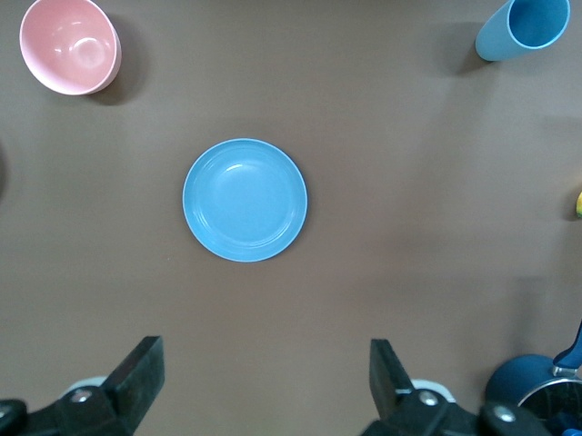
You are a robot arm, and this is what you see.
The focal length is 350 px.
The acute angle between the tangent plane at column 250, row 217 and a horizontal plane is 2°.
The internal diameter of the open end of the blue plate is 18.6 cm.
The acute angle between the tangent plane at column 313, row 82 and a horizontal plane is 0°.
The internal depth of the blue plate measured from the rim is 1.4 cm.
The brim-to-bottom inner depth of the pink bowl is 4.3 cm.
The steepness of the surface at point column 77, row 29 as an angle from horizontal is 23°.
